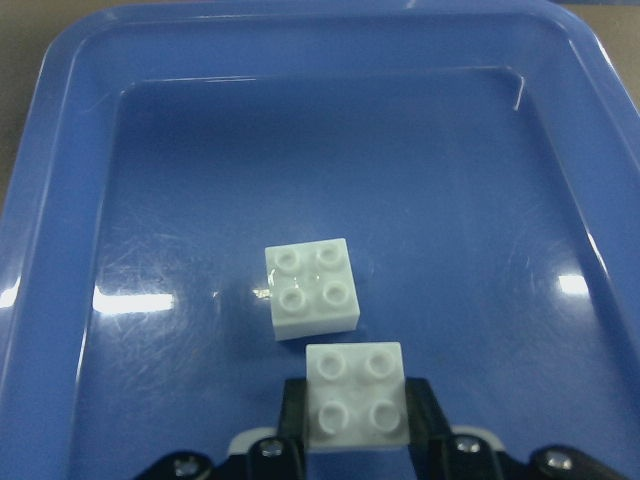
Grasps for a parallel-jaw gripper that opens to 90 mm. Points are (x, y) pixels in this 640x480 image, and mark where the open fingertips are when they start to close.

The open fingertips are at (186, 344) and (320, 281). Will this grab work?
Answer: No

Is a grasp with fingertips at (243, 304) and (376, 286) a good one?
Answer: Yes

